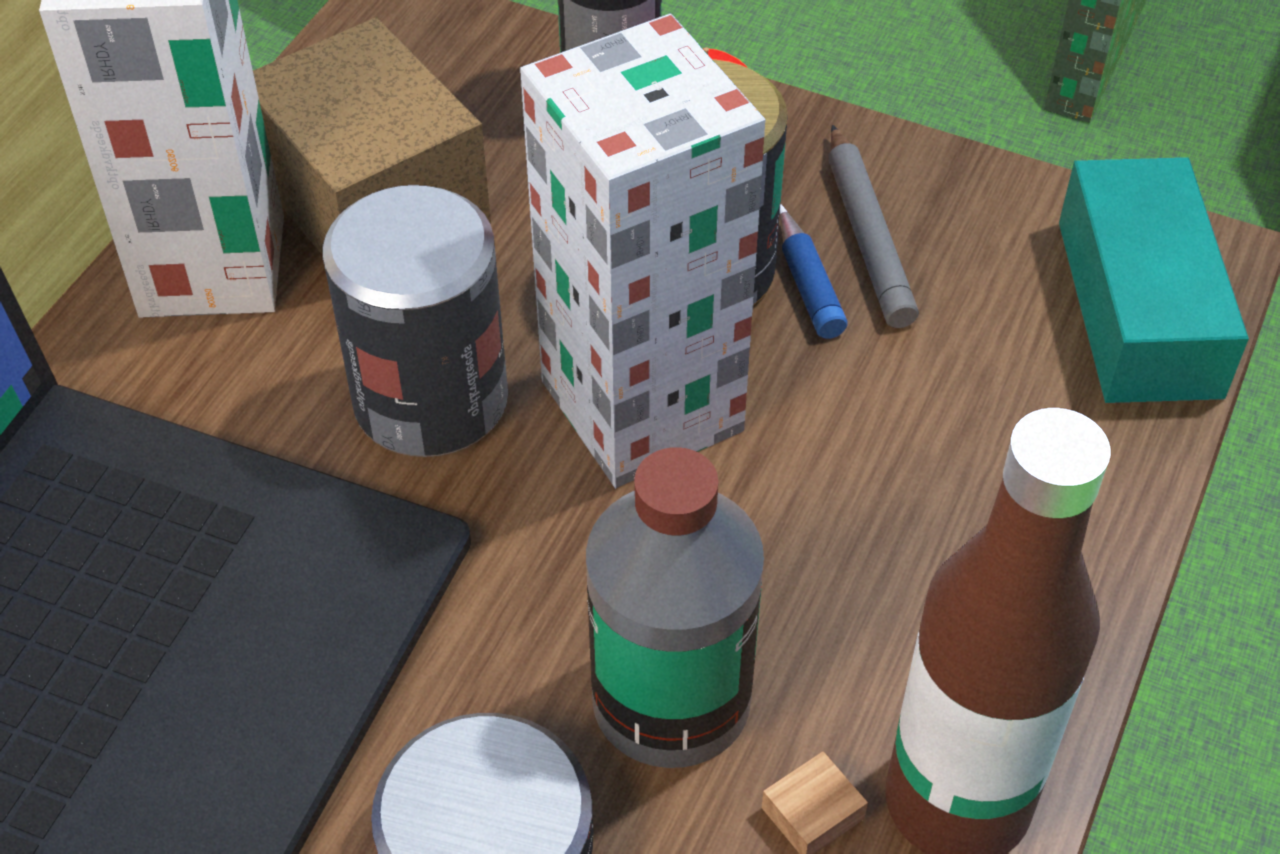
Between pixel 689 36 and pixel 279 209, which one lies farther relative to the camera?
pixel 279 209

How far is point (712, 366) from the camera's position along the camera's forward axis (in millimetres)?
806

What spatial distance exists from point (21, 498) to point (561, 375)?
25.0cm

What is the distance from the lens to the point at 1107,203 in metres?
0.889

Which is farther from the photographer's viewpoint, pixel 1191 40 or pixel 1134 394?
pixel 1191 40

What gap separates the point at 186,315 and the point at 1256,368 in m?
1.540

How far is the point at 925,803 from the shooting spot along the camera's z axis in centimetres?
69.7

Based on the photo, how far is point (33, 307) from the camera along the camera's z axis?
1302mm

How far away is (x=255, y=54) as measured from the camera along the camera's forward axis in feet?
8.122

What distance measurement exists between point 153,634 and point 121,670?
0.021 m

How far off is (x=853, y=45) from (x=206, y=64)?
180.6 centimetres

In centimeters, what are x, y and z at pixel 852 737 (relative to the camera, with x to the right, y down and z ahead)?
(8.8, 12.9, 75.6)

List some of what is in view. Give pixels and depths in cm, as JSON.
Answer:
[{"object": "box", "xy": [643, 240], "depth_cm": 72.0}, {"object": "bottle", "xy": [1002, 650], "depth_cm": 60.7}]

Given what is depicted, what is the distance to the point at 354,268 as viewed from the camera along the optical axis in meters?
0.773

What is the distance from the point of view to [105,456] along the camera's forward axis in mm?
835

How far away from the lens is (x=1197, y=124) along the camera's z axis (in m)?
2.383

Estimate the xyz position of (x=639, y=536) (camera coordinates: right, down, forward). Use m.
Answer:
(0.000, 0.040, 0.660)

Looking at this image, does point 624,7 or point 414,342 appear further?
point 624,7
